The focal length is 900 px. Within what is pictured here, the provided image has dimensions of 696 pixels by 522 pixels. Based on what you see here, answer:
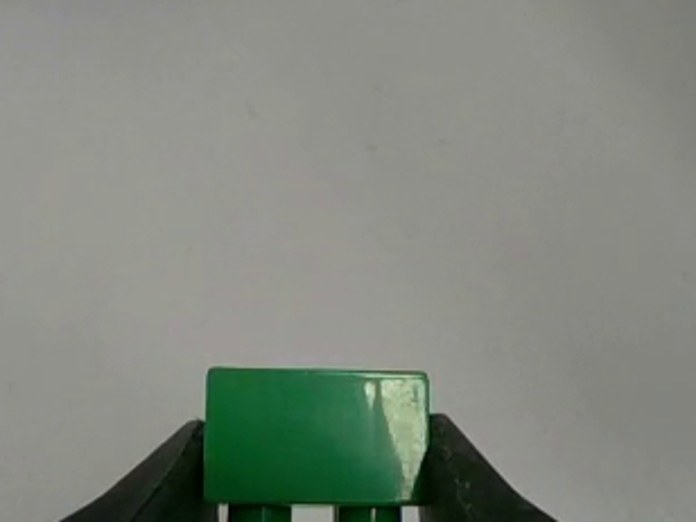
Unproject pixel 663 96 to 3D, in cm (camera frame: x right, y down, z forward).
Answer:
(15.2, -7.9, 43.5)

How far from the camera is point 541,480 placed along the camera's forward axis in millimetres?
361

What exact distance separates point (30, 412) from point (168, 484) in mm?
317

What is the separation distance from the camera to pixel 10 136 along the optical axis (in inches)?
18.59

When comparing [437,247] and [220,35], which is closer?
[437,247]

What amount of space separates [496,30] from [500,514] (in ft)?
1.305

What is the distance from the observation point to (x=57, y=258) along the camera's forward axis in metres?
0.436

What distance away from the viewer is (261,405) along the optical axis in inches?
4.98

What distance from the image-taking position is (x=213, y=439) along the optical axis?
0.125 metres

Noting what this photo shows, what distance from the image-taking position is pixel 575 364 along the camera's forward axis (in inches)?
14.99

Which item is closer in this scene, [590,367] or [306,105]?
[590,367]

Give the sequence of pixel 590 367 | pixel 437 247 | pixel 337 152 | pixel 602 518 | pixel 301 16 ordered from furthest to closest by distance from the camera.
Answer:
pixel 301 16 > pixel 337 152 > pixel 437 247 > pixel 590 367 > pixel 602 518

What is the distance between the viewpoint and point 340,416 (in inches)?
4.99

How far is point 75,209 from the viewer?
447 millimetres

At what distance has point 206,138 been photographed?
45.6cm

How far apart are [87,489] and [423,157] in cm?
21.8

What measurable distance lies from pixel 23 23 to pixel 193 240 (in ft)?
0.586

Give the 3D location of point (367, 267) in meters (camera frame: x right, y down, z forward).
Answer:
(0.009, 0.004, 0.413)

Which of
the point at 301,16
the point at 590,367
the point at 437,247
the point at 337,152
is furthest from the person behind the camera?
the point at 301,16

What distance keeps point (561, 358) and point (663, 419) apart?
4.9cm

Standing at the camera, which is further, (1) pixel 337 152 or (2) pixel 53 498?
(1) pixel 337 152

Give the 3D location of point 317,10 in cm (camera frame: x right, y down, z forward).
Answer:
(-1.6, -13.3, 48.4)

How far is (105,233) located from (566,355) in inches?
8.90
